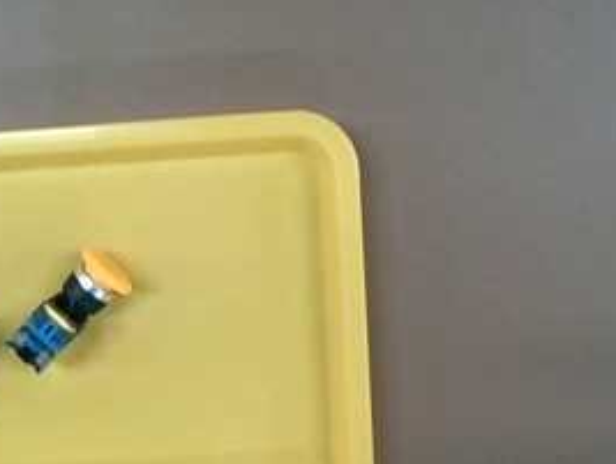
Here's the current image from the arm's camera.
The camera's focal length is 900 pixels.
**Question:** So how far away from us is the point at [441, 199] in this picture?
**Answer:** approx. 56.9 centimeters

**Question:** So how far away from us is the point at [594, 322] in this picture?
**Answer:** approx. 57.9 centimeters

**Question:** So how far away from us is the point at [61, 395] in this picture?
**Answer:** approx. 57.2 centimeters

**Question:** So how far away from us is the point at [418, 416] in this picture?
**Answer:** approx. 58.1 centimeters

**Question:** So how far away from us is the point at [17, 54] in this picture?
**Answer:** approx. 55.3 centimeters

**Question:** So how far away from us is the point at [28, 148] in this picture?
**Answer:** approx. 52.9 centimeters

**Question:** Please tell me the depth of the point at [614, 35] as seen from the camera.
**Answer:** approx. 56.5 centimeters

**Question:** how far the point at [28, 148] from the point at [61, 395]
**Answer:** approx. 16.2 centimeters

